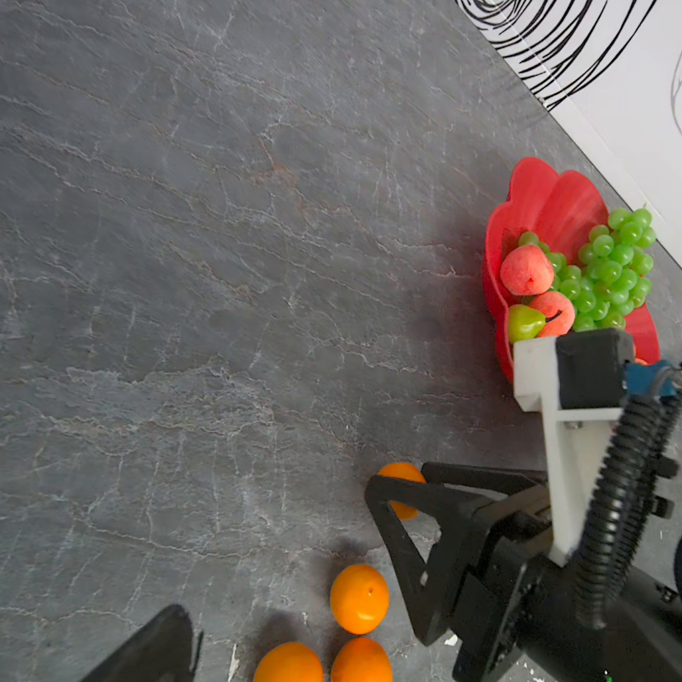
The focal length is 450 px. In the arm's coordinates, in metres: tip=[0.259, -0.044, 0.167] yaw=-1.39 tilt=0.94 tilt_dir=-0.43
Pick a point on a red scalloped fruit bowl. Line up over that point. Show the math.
Red scalloped fruit bowl: pixel (553, 204)
Going straight down, the gripper lands at: (201, 548)
Gap right in the picture ~ 0.277 m
Gap up in the picture ~ 0.268 m
Picture right, in the arm's axes = (cos(yaw), sin(yaw)) = (cos(-1.39), sin(-1.39)) = (0.180, -0.984)
Picture up, in the arm's axes = (-sin(yaw), cos(yaw)) = (0.984, 0.180)
Move = gap right * picture right + gap up * picture up = 0.277 * (0.180, -0.984) + 0.268 * (0.984, 0.180) = (0.314, -0.224) m
Target = tip + move = (0.259, -0.044) + (0.314, -0.224) = (0.573, -0.268) m
Distance to move = sqrt(0.314**2 + (-0.224)**2) = 0.386 m
Lined up to begin with (within 0.02 m)? 0.386 >= 0.02, so no
